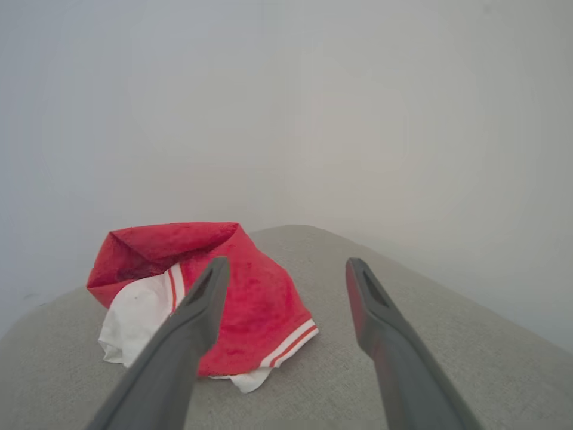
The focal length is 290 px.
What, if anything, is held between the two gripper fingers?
nothing

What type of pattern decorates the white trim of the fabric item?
stripe

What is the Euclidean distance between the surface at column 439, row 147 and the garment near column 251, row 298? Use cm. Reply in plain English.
Straight line: 37.1 cm.

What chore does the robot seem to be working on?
folding or handling clothing

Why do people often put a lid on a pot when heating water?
A lid traps heat and steam, so the water boils sooner.

